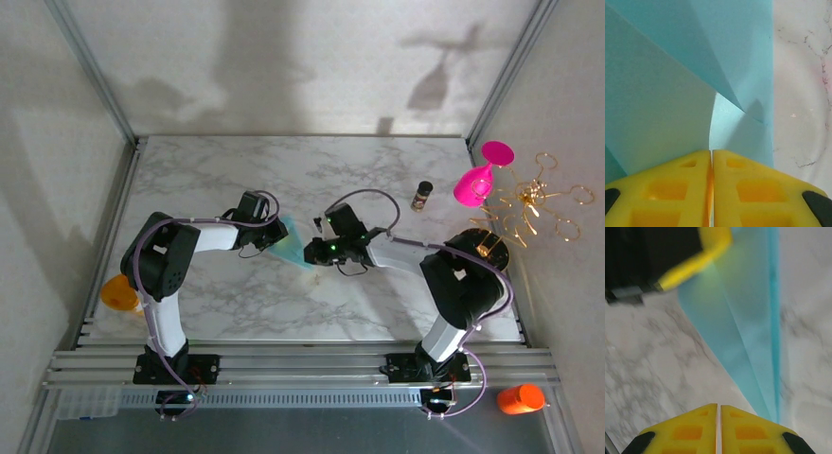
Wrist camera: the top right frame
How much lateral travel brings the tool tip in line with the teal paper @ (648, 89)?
17 mm left
